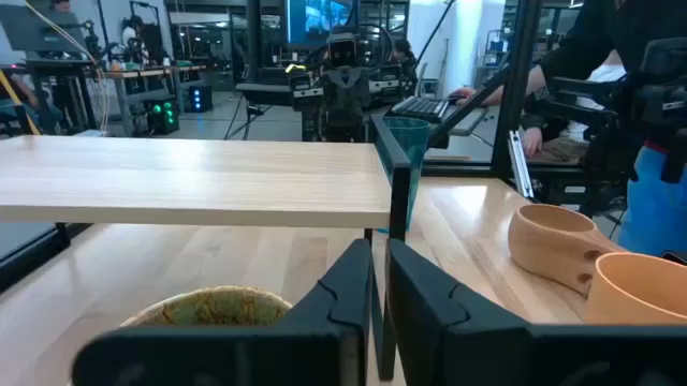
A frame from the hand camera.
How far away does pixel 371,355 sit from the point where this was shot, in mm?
around 287 mm
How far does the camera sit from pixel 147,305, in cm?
around 34.2 cm
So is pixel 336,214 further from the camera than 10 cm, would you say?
yes
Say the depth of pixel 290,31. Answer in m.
around 1.153 m
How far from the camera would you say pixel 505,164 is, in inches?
around 30.4 in
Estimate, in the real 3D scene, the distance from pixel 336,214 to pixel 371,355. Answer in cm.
around 14.3 cm
